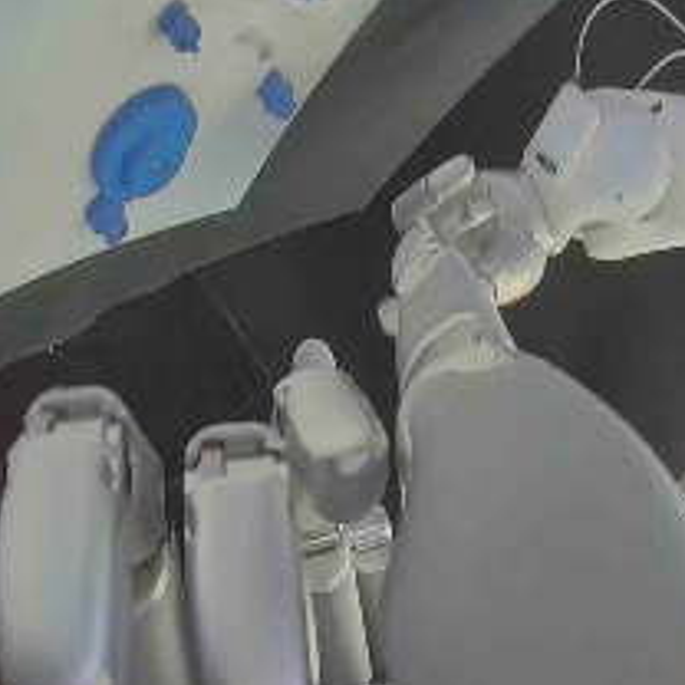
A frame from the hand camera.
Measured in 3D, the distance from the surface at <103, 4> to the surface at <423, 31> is 30.9 cm.
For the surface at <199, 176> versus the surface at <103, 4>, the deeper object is the surface at <199, 176>.
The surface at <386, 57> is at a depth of 37.9 cm.
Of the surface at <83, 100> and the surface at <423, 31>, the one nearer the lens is the surface at <83, 100>.
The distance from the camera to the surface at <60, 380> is 75.4 cm.
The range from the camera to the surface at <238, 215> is 42.9 cm.
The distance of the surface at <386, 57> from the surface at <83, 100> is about 27.7 cm.
